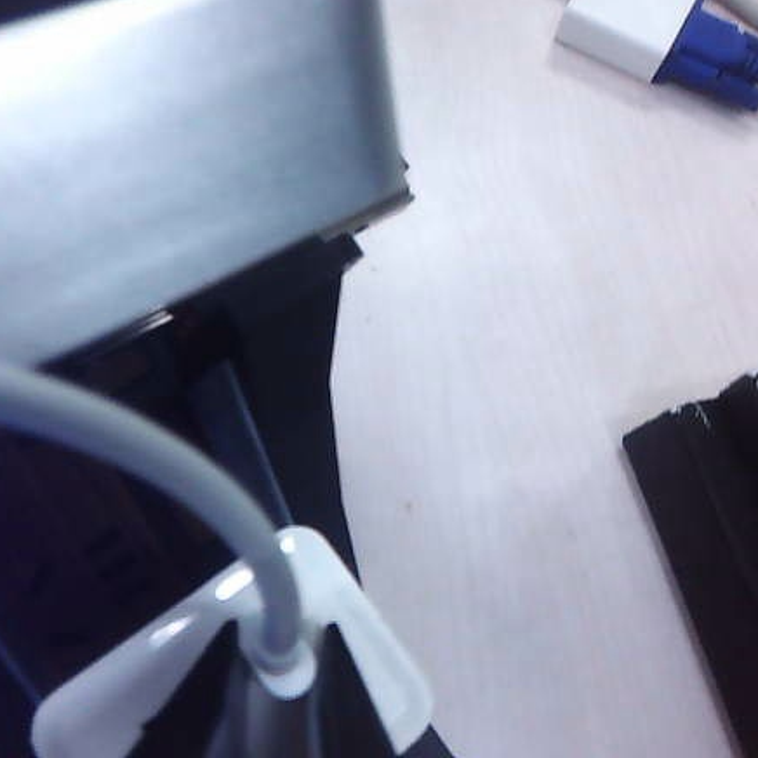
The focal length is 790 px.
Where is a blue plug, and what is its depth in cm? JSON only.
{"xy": [710, 58], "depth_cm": 25.4}
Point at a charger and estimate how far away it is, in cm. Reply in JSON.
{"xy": [132, 687], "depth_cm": 9.5}
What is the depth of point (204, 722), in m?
0.08
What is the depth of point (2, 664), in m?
0.11
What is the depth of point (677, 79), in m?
0.26
